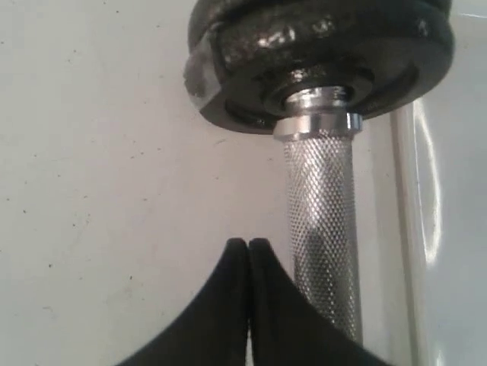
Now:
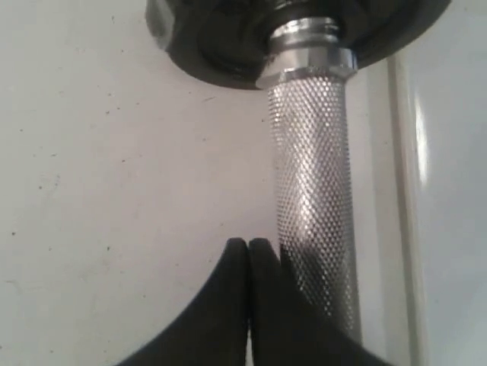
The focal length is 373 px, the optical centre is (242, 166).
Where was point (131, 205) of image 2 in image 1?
[151, 239]
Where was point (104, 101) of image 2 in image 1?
[129, 146]
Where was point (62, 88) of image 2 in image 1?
[93, 136]
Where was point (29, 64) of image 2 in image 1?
[65, 116]
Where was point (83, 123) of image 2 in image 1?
[111, 166]
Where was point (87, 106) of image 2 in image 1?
[114, 151]
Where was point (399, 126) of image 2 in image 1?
[401, 159]
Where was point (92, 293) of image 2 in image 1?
[116, 318]
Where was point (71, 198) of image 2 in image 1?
[99, 233]
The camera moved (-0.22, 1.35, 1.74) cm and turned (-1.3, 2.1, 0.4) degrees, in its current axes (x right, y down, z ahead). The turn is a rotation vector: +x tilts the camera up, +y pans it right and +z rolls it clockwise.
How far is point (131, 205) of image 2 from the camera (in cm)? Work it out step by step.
Match in image 1: (151, 239)
Lens distortion: small
Corrected for the turn = (151, 239) rotated by (1.3, -2.1, -0.4) degrees = (137, 232)
Disparity in y = 232 − 205 = 27 px
Pixels from centre = 232 − 166 = 66 px
Depth = (focal length × move down − pixels from centre × move ahead) ÷ disparity = (373 × 1.35 − 66 × 1.74) ÷ 27 = (503.55 − 114.84) ÷ 27 = 388.71 ÷ 27 = 14.4 cm
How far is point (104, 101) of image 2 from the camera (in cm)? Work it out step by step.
Match in image 1: (129, 146)
Lens distortion: small
Corrected for the turn = (129, 146) rotated by (1.3, -2.1, -0.4) degrees = (114, 138)
Disparity in y = 138 − 101 = 37 px
Pixels from centre = 138 − 166 = -28 px
Depth = (focal length × move down − pixels from centre × move ahead) ÷ disparity = (373 × 1.35 − (-28) × 1.74) ÷ 37 = (503.55 − (-48.72)) ÷ 37 = 552.27 ÷ 37 = 14.9 cm
